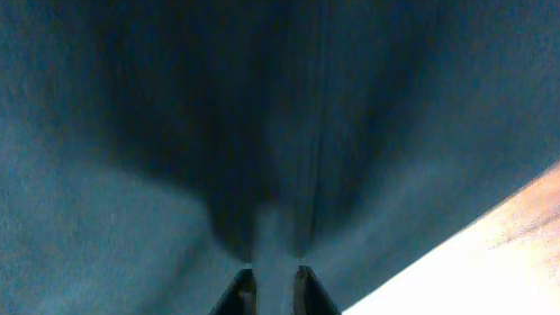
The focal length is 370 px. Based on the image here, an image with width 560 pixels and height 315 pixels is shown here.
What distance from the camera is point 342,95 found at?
0.323 feet

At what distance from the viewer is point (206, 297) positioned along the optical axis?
0.403 ft

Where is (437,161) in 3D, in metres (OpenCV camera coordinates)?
(0.046, 0.001, 0.107)

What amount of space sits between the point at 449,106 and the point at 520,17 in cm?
2.7

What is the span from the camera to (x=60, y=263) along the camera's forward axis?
0.115 m

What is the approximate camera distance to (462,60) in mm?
97

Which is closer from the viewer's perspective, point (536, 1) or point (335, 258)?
point (536, 1)

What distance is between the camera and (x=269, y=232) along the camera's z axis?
0.370ft

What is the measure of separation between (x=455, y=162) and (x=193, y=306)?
97 mm

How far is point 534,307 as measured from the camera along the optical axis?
0.436ft

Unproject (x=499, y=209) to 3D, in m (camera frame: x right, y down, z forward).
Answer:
(0.070, 0.017, 0.116)

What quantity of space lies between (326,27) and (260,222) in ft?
0.192

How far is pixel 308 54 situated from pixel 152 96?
0.042 metres

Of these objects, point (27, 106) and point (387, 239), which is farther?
point (387, 239)

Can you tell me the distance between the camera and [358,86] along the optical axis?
0.321 ft

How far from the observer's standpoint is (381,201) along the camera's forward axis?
111mm

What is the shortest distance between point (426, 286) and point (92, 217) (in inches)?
4.44

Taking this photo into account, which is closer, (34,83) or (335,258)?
(34,83)

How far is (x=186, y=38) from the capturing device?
3.56 inches

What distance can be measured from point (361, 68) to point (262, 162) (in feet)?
0.121

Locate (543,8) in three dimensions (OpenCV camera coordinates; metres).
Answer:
(0.066, -0.037, 0.092)
